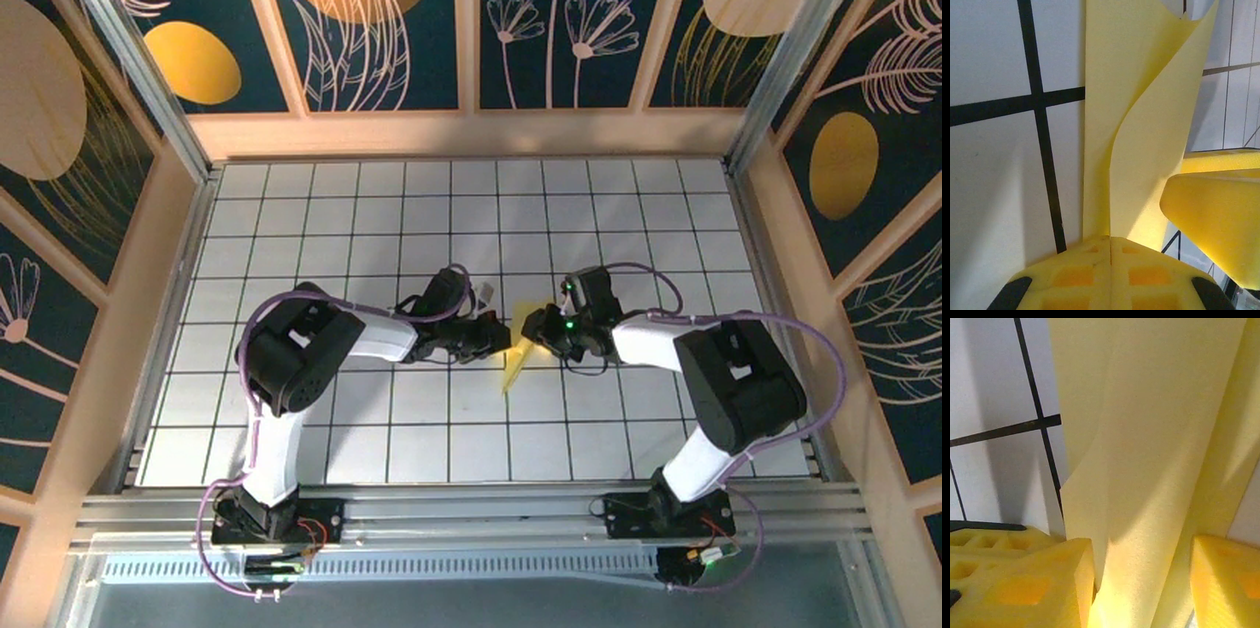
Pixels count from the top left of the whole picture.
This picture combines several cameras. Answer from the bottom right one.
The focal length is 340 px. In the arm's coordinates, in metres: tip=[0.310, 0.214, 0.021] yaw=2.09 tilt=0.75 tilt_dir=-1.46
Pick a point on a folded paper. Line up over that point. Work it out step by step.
Folded paper: pixel (1176, 391)
Spot straight below the gripper: (1149, 549)
Offset right in the picture ≈ 0.010 m
Offset up in the picture ≈ 0.045 m
Picture right, in the arm's axes = (cos(yaw), sin(yaw)) = (cos(2.09), sin(2.09)) = (-0.496, 0.868)
Picture up, in the arm's axes = (-sin(yaw), cos(yaw)) = (-0.868, -0.496)
Move = offset right × picture right + offset up × picture up = 0.010 × (-0.496, 0.868) + 0.045 × (-0.868, -0.496) = (-0.044, -0.014) m
Target = tip + move = (0.310, 0.214) + (-0.044, -0.014) = (0.266, 0.200) m
Distance to move = √((-0.044)² + (-0.014)²) = 0.046 m
Already lined up (within 0.02 m)? 0.046 ≥ 0.02, so no
